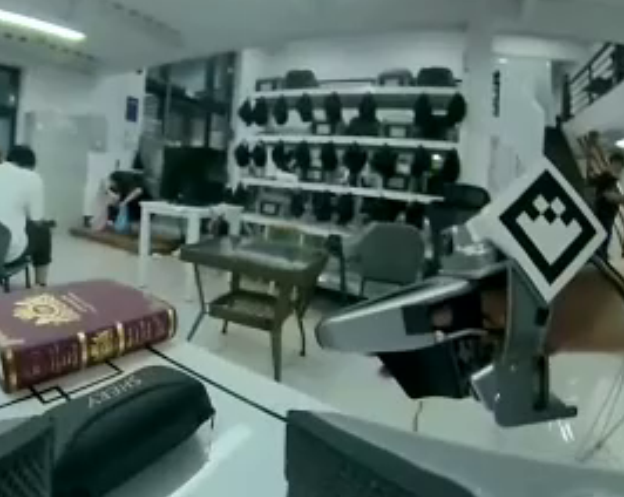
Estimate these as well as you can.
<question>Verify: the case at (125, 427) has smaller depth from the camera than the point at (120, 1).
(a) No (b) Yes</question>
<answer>(b) Yes</answer>
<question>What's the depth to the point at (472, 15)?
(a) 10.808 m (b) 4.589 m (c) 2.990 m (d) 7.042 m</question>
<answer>(c) 2.990 m</answer>
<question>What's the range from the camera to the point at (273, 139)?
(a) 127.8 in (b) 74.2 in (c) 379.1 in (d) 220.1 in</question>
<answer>(a) 127.8 in</answer>
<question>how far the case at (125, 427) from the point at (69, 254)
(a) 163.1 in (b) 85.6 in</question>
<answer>(a) 163.1 in</answer>
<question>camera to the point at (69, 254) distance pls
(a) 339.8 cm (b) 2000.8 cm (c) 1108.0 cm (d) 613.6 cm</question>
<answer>(a) 339.8 cm</answer>
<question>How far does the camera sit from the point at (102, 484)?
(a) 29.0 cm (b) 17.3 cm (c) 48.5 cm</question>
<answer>(b) 17.3 cm</answer>
